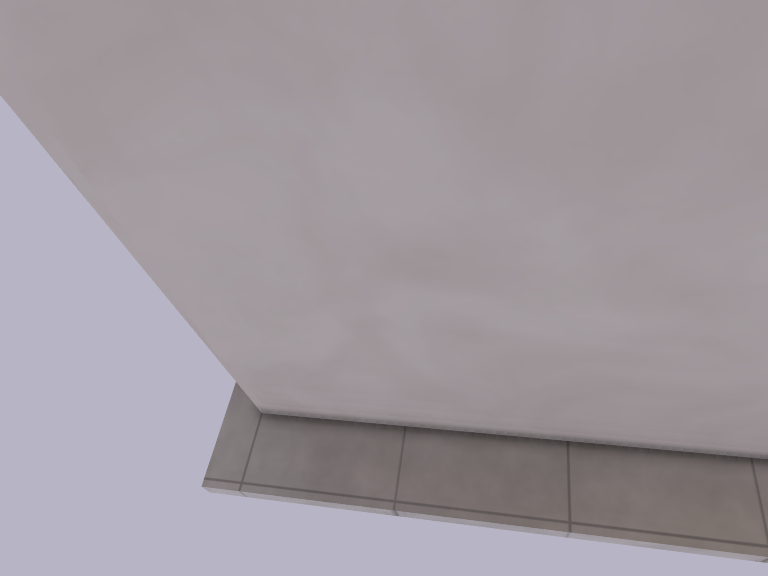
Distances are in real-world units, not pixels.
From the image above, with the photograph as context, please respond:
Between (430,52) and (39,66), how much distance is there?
44.9 cm

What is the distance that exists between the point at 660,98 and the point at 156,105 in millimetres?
552

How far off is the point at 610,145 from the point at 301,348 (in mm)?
716

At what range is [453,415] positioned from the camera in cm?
129.2

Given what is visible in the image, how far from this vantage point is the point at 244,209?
31.58 inches

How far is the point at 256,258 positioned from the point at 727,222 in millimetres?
651

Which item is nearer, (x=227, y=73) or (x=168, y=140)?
(x=227, y=73)

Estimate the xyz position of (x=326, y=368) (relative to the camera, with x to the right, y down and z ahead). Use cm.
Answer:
(-12.1, 16.9, 119.2)

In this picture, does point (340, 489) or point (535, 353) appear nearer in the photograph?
point (535, 353)

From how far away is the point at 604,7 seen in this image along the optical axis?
0.497 m

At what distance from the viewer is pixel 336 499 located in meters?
1.317

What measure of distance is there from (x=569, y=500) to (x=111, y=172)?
109.6 centimetres

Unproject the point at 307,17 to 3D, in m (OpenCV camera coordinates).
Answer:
(-0.074, -0.261, 0.548)

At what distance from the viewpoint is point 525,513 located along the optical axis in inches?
48.63

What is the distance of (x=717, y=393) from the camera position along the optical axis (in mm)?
1022

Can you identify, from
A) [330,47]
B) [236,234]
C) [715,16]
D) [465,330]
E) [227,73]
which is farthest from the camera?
[465,330]

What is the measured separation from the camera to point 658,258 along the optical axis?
0.752 m

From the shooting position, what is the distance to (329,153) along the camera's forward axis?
2.260ft

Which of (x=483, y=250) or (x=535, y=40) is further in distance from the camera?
(x=483, y=250)

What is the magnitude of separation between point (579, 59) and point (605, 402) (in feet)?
2.535

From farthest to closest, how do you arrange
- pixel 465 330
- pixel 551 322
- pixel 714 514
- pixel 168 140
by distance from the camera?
pixel 714 514
pixel 465 330
pixel 551 322
pixel 168 140

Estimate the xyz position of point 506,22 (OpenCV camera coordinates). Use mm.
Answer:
(112, -244, 521)

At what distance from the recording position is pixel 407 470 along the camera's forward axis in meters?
1.330
